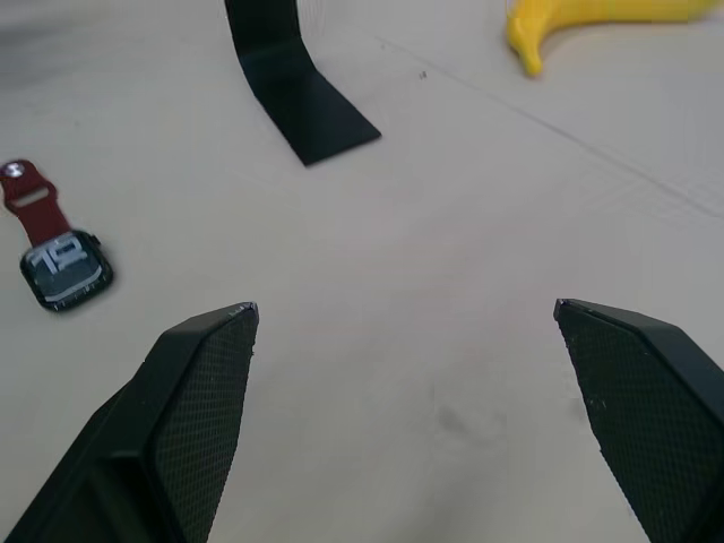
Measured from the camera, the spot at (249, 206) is 232 mm away.
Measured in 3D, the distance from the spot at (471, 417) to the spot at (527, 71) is 254 mm.
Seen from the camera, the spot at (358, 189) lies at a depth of 239 mm.
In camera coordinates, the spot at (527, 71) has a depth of 308 mm.
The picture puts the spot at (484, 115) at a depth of 279 mm.
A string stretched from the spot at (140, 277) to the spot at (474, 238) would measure 160 mm.
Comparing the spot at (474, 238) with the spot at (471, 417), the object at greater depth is the spot at (474, 238).
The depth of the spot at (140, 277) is 205 mm.
